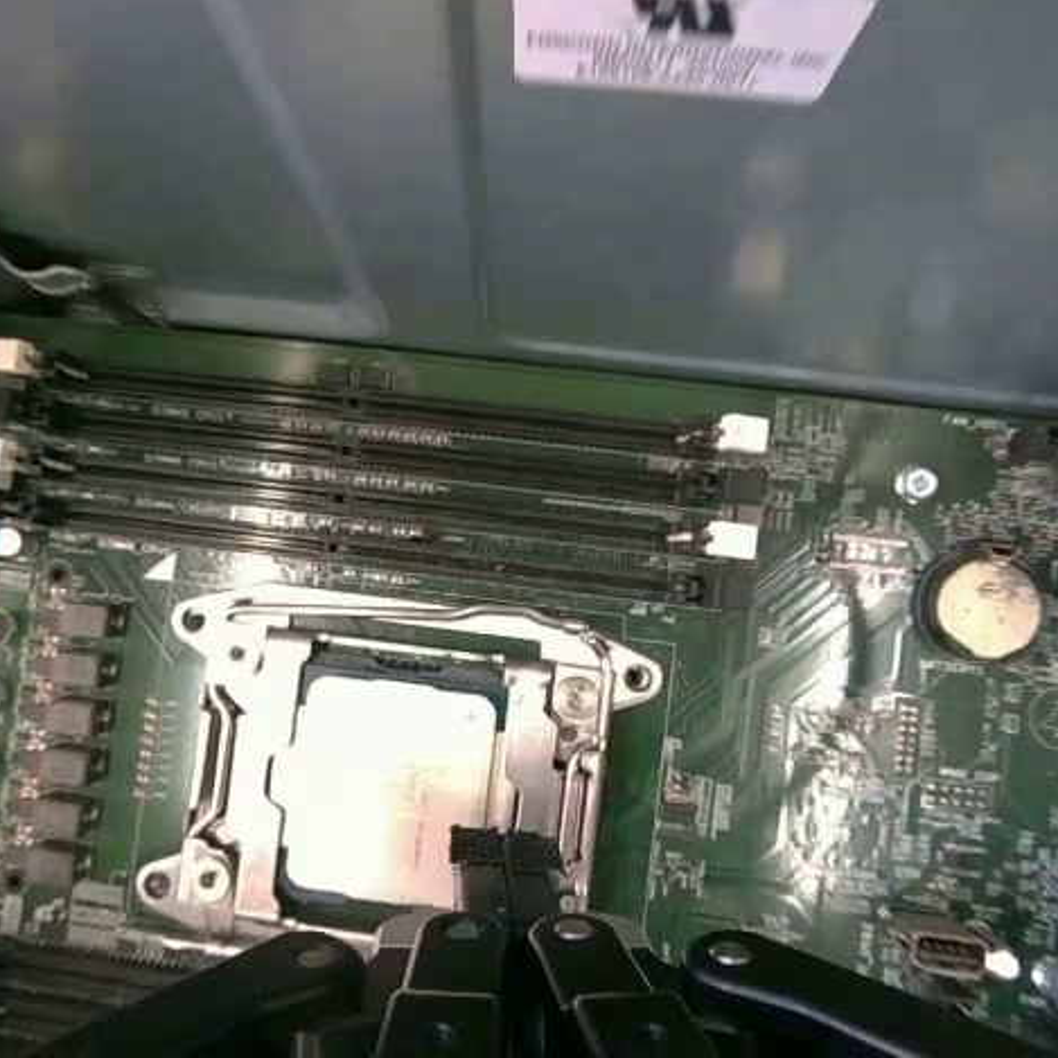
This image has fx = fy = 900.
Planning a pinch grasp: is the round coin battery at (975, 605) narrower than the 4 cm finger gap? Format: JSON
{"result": true}
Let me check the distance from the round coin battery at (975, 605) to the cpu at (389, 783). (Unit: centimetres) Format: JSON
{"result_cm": 12.2}
